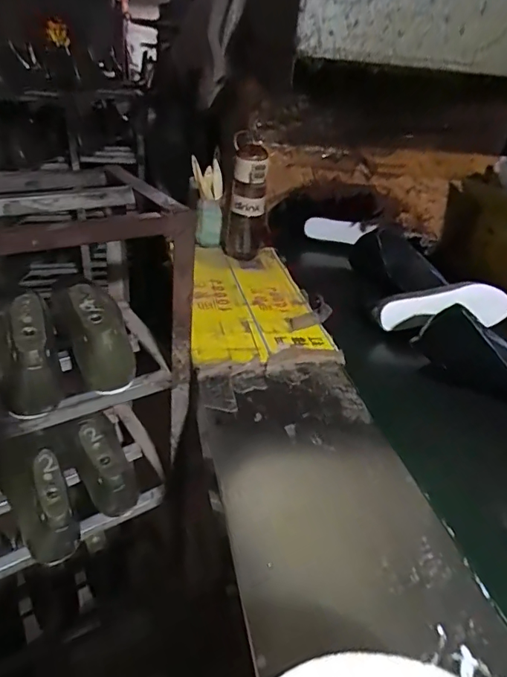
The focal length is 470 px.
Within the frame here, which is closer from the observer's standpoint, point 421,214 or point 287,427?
point 287,427

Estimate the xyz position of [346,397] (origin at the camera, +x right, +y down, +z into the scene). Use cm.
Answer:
(12.7, 8.1, 63.8)

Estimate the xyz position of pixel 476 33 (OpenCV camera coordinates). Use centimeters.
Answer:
(31.2, -42.7, 65.6)

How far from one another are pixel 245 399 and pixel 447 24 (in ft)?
1.909

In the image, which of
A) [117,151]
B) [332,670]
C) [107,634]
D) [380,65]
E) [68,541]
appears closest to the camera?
[332,670]

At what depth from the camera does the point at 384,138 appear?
0.955 m

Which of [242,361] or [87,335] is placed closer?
[87,335]

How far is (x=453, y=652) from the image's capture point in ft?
1.220

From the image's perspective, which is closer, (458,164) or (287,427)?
(287,427)

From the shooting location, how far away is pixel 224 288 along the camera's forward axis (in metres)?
0.875

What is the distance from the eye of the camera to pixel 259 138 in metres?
0.944

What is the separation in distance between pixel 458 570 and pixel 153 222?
45.7 centimetres

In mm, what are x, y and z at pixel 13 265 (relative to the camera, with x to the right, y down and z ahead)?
(-744, -226, 1447)

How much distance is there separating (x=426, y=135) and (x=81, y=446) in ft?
2.897

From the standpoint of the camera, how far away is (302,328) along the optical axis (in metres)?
0.780

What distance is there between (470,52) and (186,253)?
512mm

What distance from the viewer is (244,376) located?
653 millimetres

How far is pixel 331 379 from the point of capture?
2.201 ft

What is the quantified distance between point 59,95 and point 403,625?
6.590ft

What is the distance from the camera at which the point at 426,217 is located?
1.084 metres

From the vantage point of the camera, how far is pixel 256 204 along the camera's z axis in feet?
3.093

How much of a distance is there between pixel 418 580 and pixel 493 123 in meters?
0.972

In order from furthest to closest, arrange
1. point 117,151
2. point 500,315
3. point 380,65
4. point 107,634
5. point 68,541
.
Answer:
1. point 117,151
2. point 107,634
3. point 500,315
4. point 380,65
5. point 68,541
